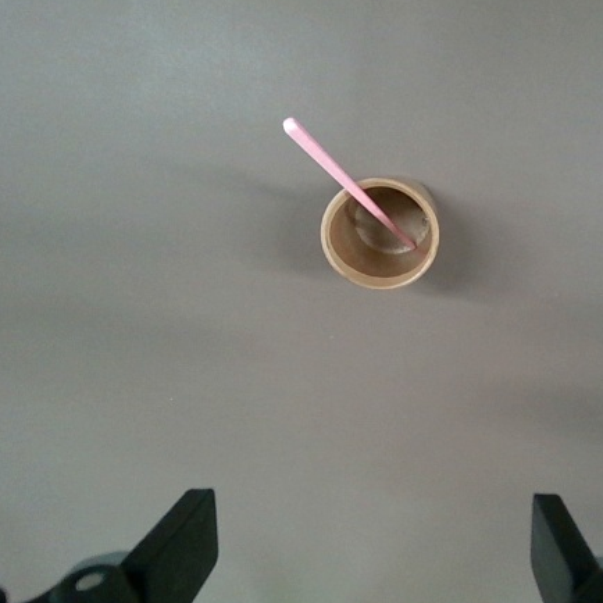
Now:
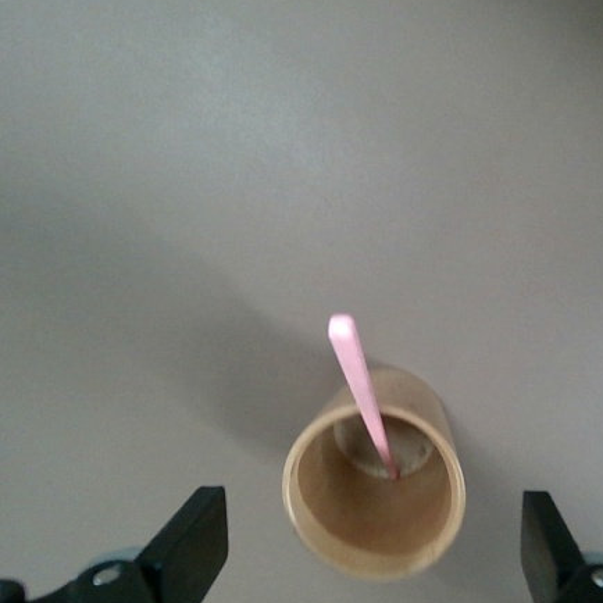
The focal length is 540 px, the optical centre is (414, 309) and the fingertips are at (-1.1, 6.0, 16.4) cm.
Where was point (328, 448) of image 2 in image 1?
[358, 243]
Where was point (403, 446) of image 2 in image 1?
[409, 224]
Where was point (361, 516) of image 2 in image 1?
[393, 269]
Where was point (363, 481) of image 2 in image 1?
[392, 257]
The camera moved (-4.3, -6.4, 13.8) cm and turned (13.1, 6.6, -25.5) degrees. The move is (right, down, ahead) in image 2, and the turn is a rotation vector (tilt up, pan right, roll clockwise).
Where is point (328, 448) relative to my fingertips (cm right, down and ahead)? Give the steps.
In image 1: (358, 243)
Lens distortion: small
Corrected for the turn = (358, 243) rotated by (-13.1, -6.6, 25.5) degrees = (304, 331)
Parallax in y = 331 - 448 = -117 px
Pixels from centre = 331 - 309 = 22 px
Depth = (focal length × move down - pixels from centre × move ahead) / parallax = (540 × (-6.4) - 22 × 13.8) / (-117) = (-3456 - 303.6) / (-117) = -3759.6 / (-117) = 32.1 cm
Right of the camera = (x - centre x) × depth / focal length = (328 - 414) × 32.1 / 540 = -5.1 cm
Down from the camera = (y - centre y) × depth / focal length = (448 - 309) × 32.1 / 540 = 8.3 cm
From the fingertips = (right, down, depth) - fingertips = (-5.1, 8.3, 32.1) - (-1.1, 6.0, 16.4) = (-4.0, 2.3, 15.7) cm
Between the fingers? no
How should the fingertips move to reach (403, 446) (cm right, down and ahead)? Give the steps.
In image 1: (409, 224)
Lens distortion: small
Corrected for the turn = (409, 224) rotated by (-13.1, -6.6, 25.5) degrees = (359, 337)
Parallax in y = 337 - 446 = -109 px
Pixels from centre = 337 - 309 = 28 px
Depth = (focal length × move down - pixels from centre × move ahead) / parallax = (540 × (-6.4) - 28 × 13.8) / (-109) = (-3456 - 386.4) / (-109) = -3842.4 / (-109) = 35.3 cm
Right of the camera = (x - centre x) × depth / focal length = (403 - 414) × 35.3 / 540 = -0.7 cm
Down from the camera = (y - centre y) × depth / focal length = (446 - 309) × 35.3 / 540 = 9.0 cm
From the fingertips = (right, down, depth) - fingertips = (-0.7, 9.0, 35.3) - (-1.1, 6.0, 16.4) = (0.4, 3.0, 18.9) cm
Between the fingers? no
